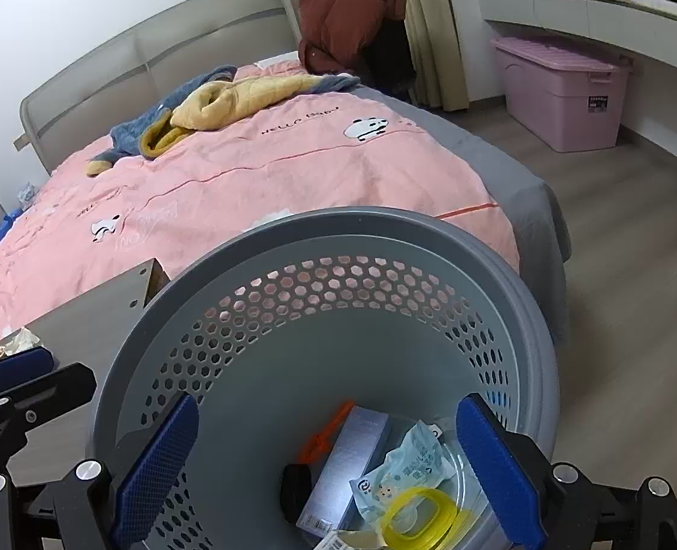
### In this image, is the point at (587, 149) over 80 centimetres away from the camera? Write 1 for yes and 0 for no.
1

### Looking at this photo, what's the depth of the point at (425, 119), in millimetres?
771 millimetres

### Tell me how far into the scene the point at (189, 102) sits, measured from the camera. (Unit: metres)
0.955 metres

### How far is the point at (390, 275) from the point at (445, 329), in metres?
0.054 metres

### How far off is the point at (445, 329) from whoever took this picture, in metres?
0.249 metres

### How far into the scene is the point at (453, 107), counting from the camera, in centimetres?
188.4 centimetres

